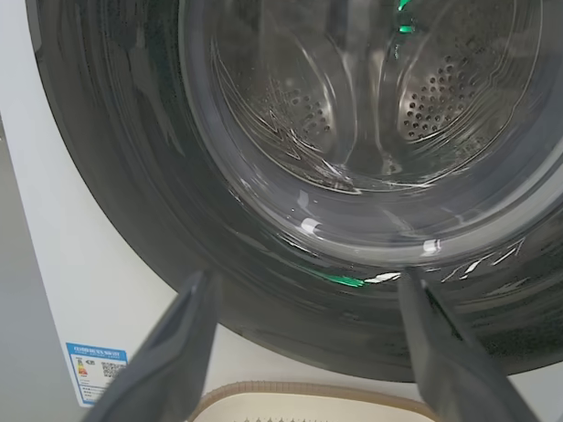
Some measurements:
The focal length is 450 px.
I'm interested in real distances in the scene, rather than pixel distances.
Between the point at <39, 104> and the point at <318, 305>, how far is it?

About 28.1 cm

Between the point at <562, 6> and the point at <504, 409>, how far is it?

About 33.6 cm

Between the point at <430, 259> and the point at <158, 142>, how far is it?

About 25.0 cm

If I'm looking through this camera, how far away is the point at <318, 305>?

About 40.6 cm

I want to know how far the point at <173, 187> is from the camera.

About 37.3 cm

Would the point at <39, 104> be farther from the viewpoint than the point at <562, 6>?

Yes

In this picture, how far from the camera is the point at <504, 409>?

About 6.7 cm

